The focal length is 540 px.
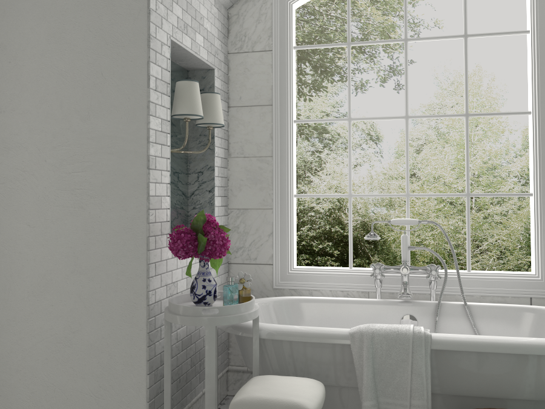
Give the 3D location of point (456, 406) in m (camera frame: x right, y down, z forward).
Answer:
(0.86, 0.94, 2.54)

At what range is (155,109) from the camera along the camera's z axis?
2.71 m

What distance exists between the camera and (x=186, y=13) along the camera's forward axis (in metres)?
3.08

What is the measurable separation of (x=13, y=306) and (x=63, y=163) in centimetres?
80

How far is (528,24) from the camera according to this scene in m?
3.40

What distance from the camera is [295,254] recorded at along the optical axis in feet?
12.5

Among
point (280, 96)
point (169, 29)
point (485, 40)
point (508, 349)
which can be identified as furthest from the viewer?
point (485, 40)

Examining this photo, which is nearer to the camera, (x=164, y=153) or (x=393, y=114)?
(x=164, y=153)

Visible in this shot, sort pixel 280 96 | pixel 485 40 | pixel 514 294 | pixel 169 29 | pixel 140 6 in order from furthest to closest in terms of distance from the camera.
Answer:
pixel 485 40 → pixel 280 96 → pixel 514 294 → pixel 169 29 → pixel 140 6

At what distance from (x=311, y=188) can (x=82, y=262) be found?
6326mm

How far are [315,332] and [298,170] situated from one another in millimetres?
6419

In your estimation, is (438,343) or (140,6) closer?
(438,343)

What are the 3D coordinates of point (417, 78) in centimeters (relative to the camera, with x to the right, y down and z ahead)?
(230, -200, 841)

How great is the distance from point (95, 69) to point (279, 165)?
1449 mm

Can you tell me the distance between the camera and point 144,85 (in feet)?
8.71

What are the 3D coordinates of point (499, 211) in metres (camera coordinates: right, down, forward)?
(3.46, 0.11, 8.15)

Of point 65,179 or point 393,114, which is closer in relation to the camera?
point 65,179

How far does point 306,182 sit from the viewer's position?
29.1 feet

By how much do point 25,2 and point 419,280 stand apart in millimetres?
2843

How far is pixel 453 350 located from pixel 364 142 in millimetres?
6463

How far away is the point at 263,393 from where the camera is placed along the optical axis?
7.25 feet

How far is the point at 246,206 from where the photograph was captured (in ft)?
12.5

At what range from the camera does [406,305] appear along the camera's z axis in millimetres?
3266
